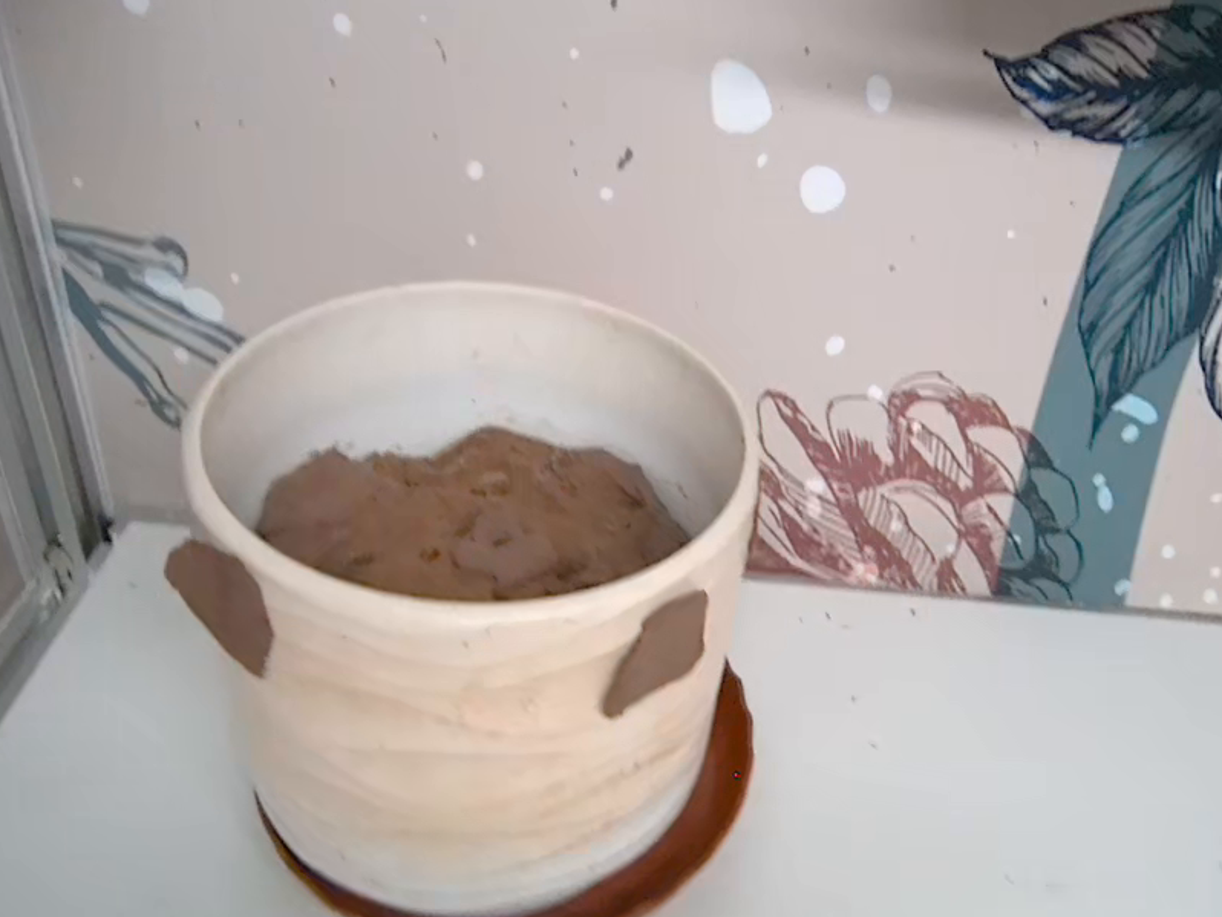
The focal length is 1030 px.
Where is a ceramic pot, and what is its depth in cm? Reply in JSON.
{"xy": [472, 749], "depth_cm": 32.5}
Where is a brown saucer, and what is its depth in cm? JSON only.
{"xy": [646, 882], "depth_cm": 42.6}
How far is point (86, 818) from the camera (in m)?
0.424
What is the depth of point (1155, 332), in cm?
59.3
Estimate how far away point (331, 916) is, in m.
0.408
